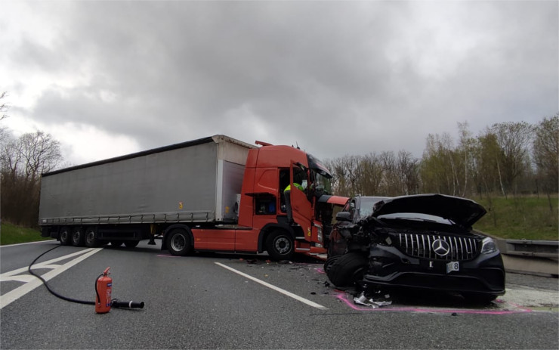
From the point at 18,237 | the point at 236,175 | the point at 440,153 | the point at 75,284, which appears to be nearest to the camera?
the point at 75,284

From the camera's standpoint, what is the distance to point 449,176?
36875 mm

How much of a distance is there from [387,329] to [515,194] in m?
29.3

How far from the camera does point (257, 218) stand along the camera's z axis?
33.8ft

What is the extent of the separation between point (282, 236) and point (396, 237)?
5620 mm

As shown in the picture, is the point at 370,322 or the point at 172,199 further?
the point at 172,199

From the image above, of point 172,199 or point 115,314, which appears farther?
point 172,199

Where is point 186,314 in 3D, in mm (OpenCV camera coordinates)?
(-1226, 1841, 4250)

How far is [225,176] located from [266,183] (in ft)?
5.38

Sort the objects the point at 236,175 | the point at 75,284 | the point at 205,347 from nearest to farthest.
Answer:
the point at 205,347 → the point at 75,284 → the point at 236,175

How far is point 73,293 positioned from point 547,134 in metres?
30.8

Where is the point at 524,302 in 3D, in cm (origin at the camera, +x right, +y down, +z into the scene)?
(391, 204, 512)

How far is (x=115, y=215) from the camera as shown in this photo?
14.1 m

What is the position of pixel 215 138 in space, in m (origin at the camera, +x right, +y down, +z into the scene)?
(-2.17, -1.23, 10.93)

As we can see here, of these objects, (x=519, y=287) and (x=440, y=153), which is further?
(x=440, y=153)

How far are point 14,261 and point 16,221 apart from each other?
34345 mm

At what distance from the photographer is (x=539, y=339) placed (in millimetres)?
3430

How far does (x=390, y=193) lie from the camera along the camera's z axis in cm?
4016

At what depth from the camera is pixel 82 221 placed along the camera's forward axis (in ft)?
52.0

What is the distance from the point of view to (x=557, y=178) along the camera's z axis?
21938 millimetres

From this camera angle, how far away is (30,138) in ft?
163

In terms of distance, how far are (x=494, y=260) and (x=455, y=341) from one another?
1889mm

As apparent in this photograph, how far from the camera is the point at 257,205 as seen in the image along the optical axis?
10414mm
